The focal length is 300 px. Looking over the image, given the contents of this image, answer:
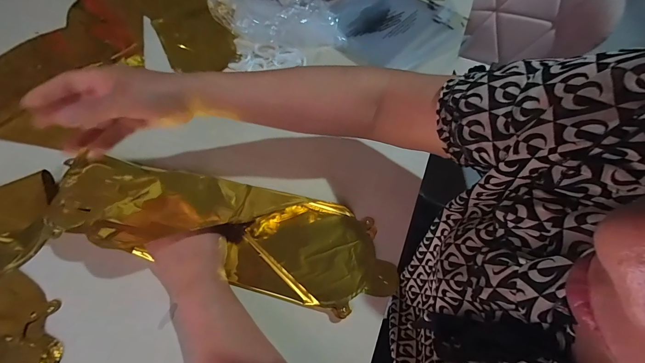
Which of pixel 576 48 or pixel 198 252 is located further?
pixel 576 48

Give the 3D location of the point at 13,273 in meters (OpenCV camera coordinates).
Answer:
(-0.378, 0.112, 0.362)

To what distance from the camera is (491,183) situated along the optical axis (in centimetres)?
25.3

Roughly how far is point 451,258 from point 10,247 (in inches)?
20.80

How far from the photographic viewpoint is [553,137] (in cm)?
20.0

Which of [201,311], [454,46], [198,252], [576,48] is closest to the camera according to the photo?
[201,311]

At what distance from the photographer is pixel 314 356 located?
0.321 meters

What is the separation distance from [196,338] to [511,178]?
1.038ft

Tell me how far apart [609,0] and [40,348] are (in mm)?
1398

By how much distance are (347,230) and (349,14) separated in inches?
17.62

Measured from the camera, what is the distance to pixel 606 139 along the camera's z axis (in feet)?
0.579

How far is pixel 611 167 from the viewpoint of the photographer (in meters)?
0.181

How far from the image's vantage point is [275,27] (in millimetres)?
503

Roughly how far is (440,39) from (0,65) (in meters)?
0.818

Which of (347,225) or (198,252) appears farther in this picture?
(347,225)

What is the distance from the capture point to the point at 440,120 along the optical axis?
274 mm

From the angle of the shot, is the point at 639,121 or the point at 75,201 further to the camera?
the point at 75,201

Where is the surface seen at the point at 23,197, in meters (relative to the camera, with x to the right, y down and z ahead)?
(-0.400, 0.022, 0.397)

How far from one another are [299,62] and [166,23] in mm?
289

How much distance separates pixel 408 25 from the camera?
574 mm

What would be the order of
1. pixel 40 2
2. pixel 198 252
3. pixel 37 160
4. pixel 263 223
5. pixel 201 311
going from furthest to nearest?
pixel 40 2, pixel 37 160, pixel 263 223, pixel 198 252, pixel 201 311

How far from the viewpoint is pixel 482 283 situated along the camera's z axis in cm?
24.0

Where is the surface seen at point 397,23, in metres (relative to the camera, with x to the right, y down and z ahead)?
(0.145, -0.308, 0.577)
